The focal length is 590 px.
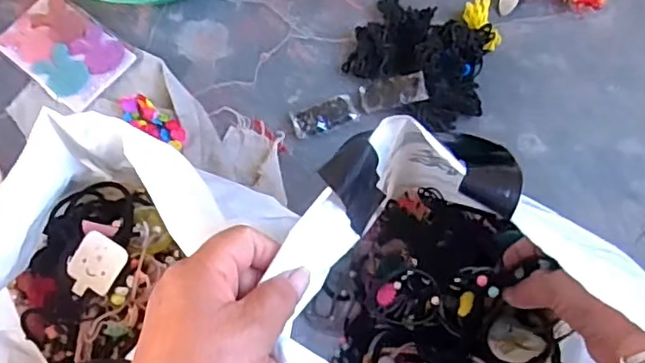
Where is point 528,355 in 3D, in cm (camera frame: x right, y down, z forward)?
(16.0, 13.6, 45.1)

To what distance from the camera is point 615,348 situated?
0.356 m

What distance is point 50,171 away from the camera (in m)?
0.496

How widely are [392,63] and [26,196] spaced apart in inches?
14.92

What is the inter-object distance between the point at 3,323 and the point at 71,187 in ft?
0.419

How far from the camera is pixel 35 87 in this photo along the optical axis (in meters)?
0.643

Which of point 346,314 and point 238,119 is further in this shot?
point 238,119

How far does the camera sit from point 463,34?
63.4 centimetres

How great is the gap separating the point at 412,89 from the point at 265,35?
0.588 feet

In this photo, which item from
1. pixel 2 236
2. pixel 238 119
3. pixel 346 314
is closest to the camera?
pixel 2 236

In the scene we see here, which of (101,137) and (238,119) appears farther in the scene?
(238,119)

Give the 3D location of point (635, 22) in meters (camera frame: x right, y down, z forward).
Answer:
(0.352, -0.177, 0.688)

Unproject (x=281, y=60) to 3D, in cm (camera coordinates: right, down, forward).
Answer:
(-4.6, -13.2, 66.6)

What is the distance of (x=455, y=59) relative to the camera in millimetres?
633

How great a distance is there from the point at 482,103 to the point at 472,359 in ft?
0.942

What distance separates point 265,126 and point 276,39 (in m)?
0.112

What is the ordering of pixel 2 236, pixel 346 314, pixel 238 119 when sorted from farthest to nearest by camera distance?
pixel 238 119
pixel 346 314
pixel 2 236

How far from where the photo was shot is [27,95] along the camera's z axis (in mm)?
640

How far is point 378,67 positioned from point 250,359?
45.2cm

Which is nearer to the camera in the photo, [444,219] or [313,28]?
[444,219]

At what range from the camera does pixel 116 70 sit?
2.140ft

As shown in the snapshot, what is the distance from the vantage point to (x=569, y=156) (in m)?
0.634

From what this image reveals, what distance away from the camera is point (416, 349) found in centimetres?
46.6
